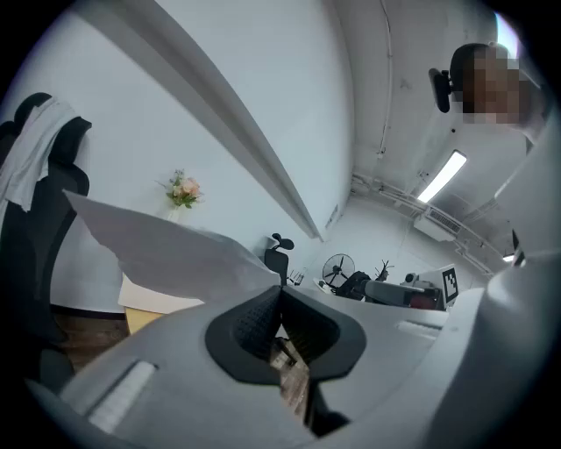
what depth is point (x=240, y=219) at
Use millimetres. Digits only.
1033

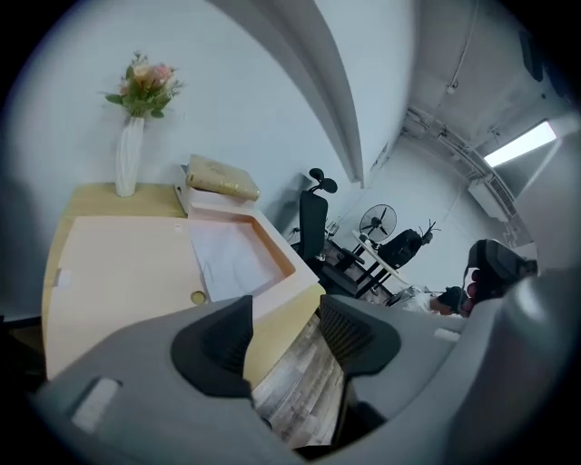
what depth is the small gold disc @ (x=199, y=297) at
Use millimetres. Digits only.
224

